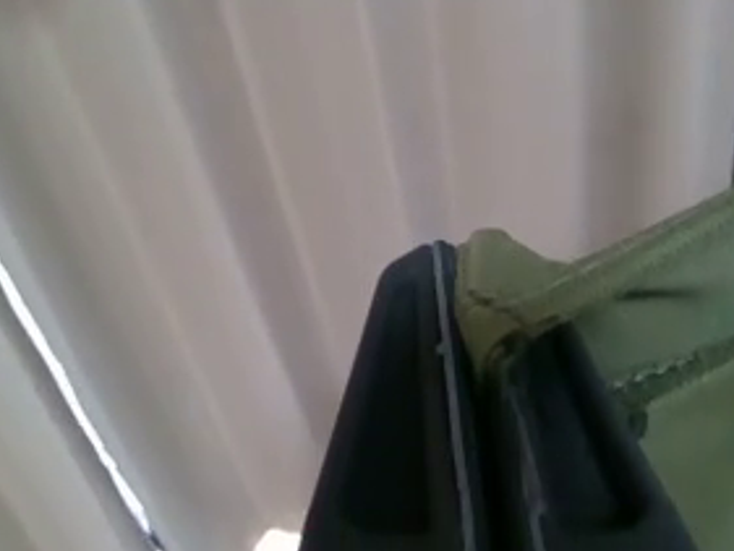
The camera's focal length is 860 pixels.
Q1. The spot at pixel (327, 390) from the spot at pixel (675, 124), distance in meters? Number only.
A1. 0.517

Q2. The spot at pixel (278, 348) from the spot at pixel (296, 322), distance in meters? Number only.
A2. 0.037

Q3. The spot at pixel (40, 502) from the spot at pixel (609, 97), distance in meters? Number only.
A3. 0.779

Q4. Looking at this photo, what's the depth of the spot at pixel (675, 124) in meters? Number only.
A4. 0.992

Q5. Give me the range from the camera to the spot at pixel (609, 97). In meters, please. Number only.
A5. 0.926

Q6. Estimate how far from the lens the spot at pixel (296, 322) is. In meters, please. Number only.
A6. 0.950

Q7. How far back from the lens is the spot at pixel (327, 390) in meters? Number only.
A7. 1.019

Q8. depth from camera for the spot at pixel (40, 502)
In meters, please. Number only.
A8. 0.960

